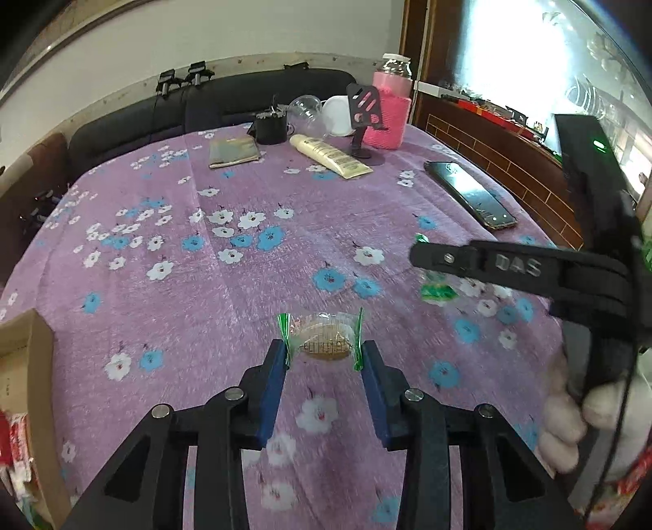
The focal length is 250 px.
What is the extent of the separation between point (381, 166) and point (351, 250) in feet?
0.666

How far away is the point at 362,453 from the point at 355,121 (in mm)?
396

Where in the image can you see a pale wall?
(162,44)

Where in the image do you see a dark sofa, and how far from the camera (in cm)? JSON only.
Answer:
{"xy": [212, 106], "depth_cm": 96.0}

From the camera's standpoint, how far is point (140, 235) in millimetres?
220

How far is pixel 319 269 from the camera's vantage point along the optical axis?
20.4 cm

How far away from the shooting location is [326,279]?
19.8cm

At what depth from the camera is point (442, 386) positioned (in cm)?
14.4

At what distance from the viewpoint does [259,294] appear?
0.184 metres

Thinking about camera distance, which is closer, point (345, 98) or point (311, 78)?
point (345, 98)

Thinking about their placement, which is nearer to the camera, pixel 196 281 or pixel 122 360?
pixel 122 360

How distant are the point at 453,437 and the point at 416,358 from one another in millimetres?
100

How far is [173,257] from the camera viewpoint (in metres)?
0.203

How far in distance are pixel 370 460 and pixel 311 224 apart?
0.205 meters

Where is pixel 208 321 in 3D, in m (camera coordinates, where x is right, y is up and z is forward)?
(-0.081, -0.029, 0.165)

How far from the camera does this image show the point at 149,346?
5.78 inches

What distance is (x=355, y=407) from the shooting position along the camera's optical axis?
0.136 meters

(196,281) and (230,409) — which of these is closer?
(230,409)

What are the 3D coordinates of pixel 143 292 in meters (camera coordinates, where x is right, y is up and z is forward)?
(-0.153, -0.009, 0.175)
